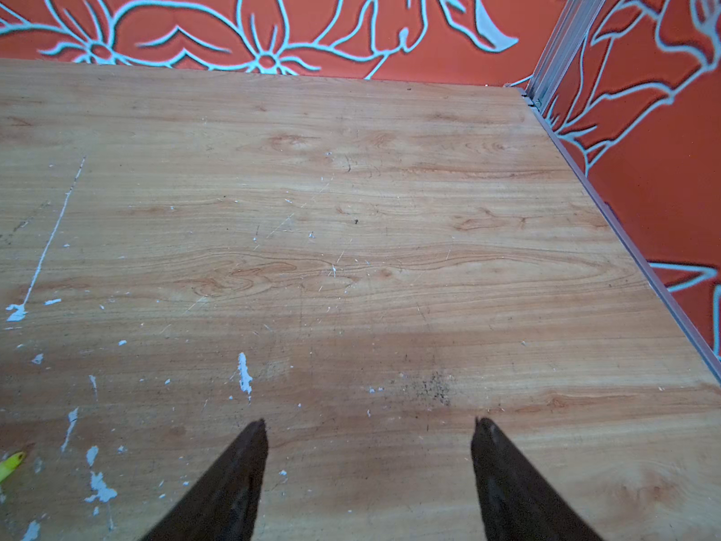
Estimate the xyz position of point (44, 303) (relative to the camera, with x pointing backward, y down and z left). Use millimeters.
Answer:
(-238, 23, 238)

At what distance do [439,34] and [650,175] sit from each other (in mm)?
343

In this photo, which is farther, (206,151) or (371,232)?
(206,151)

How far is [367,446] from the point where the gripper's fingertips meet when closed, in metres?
0.120

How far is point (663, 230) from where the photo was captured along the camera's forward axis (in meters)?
0.346

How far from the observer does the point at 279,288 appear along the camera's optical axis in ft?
0.846

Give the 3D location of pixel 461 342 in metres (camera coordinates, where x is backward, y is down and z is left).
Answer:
(-0.243, 0.054, -0.082)

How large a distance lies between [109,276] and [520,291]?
1.152 ft

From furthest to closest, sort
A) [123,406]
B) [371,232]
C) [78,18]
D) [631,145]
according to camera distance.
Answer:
[78,18]
[631,145]
[371,232]
[123,406]

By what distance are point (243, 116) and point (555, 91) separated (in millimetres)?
508

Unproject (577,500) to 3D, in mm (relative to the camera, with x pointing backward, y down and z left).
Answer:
(-192, 136, -138)

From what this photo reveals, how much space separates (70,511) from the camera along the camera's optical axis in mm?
176

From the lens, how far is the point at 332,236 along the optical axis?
0.292 meters

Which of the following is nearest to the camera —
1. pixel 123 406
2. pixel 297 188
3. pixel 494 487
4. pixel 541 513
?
pixel 541 513

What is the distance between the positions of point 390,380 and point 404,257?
108mm

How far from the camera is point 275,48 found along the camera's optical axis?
45.4 cm

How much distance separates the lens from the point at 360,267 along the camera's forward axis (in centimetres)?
27.5

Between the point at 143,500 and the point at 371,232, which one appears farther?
the point at 371,232

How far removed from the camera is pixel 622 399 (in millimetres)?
227

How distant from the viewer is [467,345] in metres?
0.242

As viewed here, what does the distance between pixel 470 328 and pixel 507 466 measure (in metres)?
0.186

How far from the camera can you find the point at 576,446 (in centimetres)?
20.8

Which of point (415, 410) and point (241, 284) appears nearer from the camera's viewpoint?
point (415, 410)

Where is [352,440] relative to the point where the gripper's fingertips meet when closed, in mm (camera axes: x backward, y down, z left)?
(-106, 56, 7)

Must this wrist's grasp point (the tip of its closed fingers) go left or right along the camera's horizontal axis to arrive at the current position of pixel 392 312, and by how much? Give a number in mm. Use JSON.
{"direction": "right", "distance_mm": 25}

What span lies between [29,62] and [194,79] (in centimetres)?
21.4

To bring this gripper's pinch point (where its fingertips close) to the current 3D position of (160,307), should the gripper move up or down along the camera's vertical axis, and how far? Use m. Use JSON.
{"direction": "up", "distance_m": 0.021}
